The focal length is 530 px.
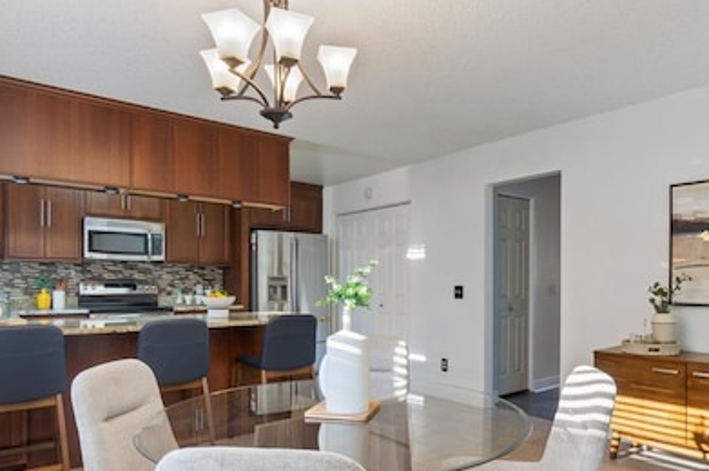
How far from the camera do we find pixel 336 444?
5.29ft

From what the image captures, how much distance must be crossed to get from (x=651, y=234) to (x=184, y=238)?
4383 millimetres

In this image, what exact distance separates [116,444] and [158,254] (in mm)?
3909

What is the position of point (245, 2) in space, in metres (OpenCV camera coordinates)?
(-0.47, -1.03, 2.57)

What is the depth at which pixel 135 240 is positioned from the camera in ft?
17.7

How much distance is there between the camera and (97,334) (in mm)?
3397

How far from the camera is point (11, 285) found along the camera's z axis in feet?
16.8

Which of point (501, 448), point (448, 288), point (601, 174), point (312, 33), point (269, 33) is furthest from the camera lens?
point (448, 288)

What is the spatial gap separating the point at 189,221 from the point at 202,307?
0.90 meters

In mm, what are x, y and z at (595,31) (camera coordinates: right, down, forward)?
(1206, -1003, 2638)

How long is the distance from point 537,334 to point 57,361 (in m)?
4.49

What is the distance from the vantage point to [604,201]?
3784 mm

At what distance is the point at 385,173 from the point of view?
6.14 metres

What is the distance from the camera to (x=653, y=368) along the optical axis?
9.73ft

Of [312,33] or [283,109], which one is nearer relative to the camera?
[283,109]

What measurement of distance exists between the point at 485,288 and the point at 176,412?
3.18 m

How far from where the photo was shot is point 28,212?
4987 mm

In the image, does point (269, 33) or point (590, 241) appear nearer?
point (269, 33)

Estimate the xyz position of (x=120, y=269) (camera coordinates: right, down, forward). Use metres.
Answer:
(-2.31, 0.37, 5.60)

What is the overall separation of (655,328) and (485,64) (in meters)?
1.95

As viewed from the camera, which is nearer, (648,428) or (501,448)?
(501,448)

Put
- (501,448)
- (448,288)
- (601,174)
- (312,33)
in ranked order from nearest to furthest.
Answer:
(501,448) < (312,33) < (601,174) < (448,288)

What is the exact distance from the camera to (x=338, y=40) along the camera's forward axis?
2.89 metres
